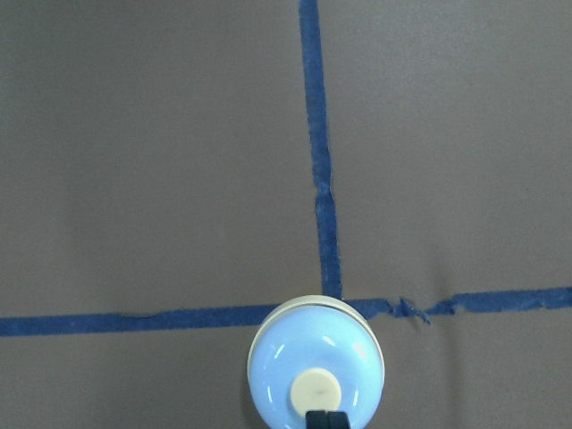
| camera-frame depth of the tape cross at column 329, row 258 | 20.6 cm |
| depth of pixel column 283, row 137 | 21.1 cm |
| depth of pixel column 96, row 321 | 21.2 cm |
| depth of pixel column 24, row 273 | 21.6 cm |
